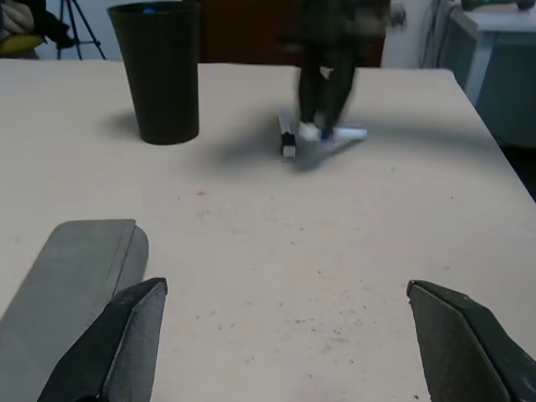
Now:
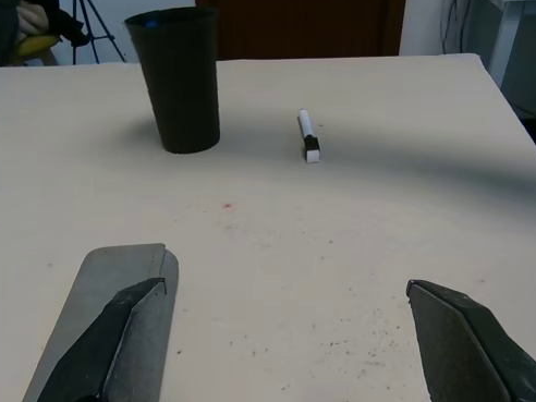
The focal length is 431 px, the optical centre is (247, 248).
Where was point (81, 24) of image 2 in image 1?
[67, 27]
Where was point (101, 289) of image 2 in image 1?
[68, 260]
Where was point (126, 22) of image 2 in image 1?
[110, 10]
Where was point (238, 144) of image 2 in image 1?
[216, 138]
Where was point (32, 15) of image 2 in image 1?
[17, 14]
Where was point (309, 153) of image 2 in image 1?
[286, 148]
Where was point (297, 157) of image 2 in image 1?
[274, 152]
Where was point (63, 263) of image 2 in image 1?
[31, 240]
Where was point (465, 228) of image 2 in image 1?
[434, 221]
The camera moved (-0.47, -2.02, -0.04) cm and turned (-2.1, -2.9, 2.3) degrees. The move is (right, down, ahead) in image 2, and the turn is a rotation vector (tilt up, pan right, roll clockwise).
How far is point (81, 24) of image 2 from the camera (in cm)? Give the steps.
Same point in image 1: (67, 27)
Lens distortion: small
Without the rotation = (67, 27) rotated by (2.1, 2.9, -2.3) degrees = (80, 18)
Parallax in y = 18 − 24 = -6 px, too small to triangulate
Estimated depth ≈ 155.9 cm
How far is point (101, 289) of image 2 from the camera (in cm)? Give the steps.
Same point in image 1: (68, 260)
Lens distortion: small
Without the rotation = (68, 260) rotated by (2.1, 2.9, -2.3) degrees = (93, 251)
Parallax in y = 251 − 289 = -38 px
Pixels from centre = 251 − 248 = 3 px
Depth = (focal length × move down − pixels from centre × move ahead) / parallax = (431 × (-2.02) − 3 × (-0.04)) / (-38) = (-870.62 − (-0.12)) / (-38) = -870.5 / (-38) = 22.9 cm
